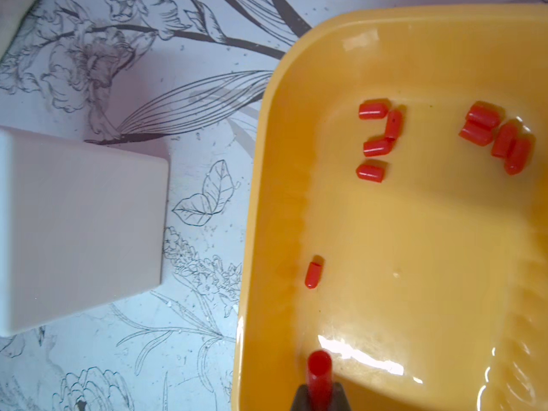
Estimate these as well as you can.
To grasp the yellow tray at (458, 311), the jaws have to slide right.
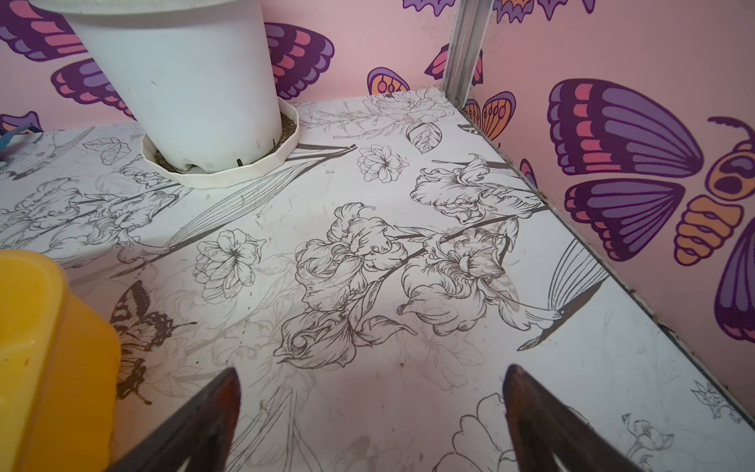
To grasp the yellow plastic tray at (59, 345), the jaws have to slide left.
